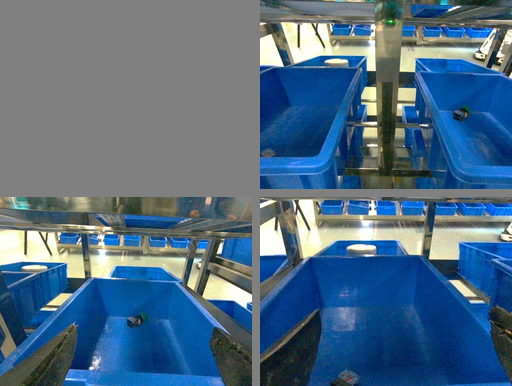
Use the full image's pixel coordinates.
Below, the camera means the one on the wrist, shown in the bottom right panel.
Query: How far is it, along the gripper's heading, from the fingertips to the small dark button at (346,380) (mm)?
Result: 141 mm
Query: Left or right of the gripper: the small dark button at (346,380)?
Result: left
